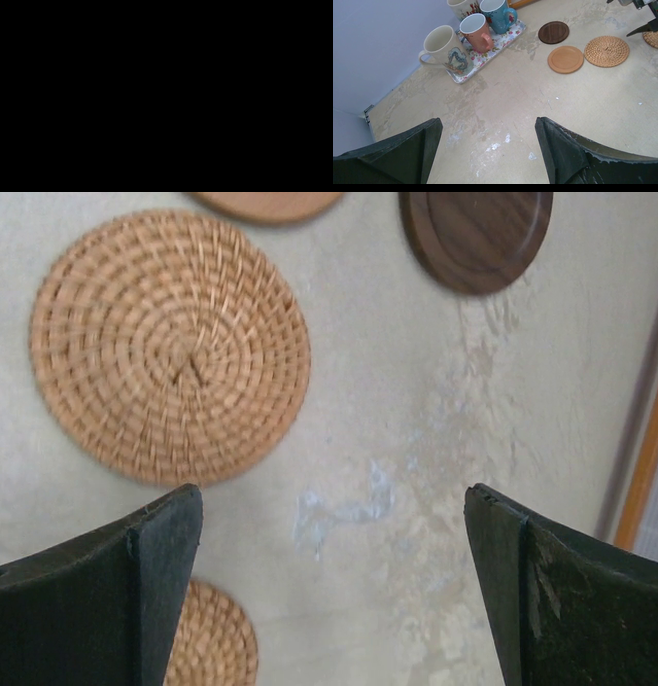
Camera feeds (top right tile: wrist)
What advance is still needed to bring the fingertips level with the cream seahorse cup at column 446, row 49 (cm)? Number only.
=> 28.4
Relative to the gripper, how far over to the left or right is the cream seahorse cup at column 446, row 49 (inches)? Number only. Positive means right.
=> -4.9
